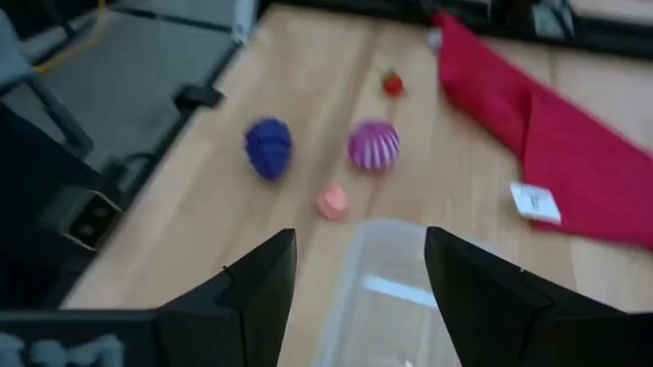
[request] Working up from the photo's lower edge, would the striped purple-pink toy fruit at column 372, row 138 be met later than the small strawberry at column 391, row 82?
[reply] no
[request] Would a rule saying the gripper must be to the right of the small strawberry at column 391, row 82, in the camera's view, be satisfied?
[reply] no
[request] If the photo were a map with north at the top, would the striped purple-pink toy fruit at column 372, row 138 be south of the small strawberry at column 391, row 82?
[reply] yes
